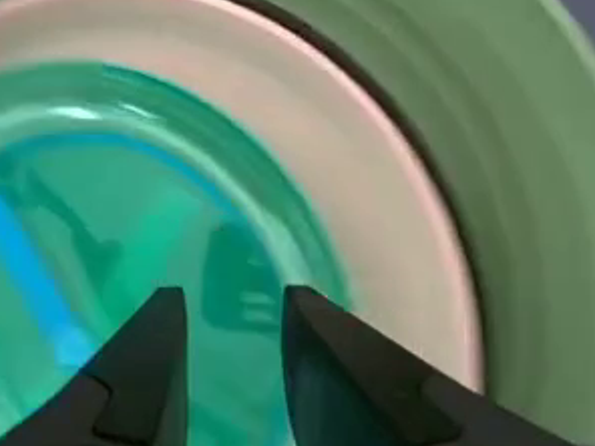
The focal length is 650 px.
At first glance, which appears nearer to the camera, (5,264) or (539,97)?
(539,97)

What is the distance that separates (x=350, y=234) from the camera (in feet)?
0.503

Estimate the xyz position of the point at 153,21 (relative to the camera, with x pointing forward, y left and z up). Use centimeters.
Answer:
(15.2, 3.4, 4.8)

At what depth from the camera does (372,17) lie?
0.156 m

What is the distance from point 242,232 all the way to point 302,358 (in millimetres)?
69

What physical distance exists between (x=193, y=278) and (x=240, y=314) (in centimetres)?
1.5

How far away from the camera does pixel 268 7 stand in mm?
159

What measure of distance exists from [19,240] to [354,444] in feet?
0.417

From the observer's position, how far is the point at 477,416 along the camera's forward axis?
0.071 meters

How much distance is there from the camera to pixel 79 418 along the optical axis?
60mm

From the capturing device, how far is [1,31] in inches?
6.24

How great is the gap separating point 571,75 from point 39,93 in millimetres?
123

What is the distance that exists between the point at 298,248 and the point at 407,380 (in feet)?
0.265

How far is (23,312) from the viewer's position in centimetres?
17.2

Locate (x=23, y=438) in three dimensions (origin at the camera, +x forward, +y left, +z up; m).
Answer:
(0.057, 0.025, -0.020)

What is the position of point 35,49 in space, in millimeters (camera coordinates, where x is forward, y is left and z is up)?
(159, 67, 45)

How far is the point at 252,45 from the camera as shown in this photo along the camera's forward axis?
15.0 centimetres

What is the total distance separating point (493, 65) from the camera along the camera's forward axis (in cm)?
14.9

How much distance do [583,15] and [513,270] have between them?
6.7cm

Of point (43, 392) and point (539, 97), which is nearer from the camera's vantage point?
point (539, 97)

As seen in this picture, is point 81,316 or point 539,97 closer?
point 539,97
